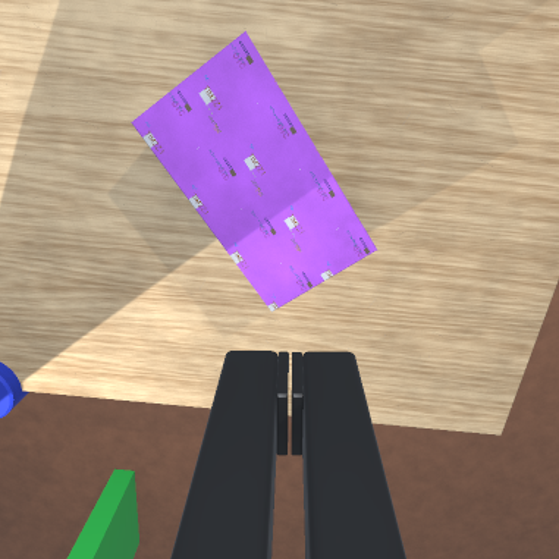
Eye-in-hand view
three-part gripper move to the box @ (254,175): Left by 3.1 cm, up by 1.3 cm, forward by 25.2 cm
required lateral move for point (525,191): Right
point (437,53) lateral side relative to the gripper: Right
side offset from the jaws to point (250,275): Left by 3.7 cm
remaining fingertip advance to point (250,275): 25.0 cm
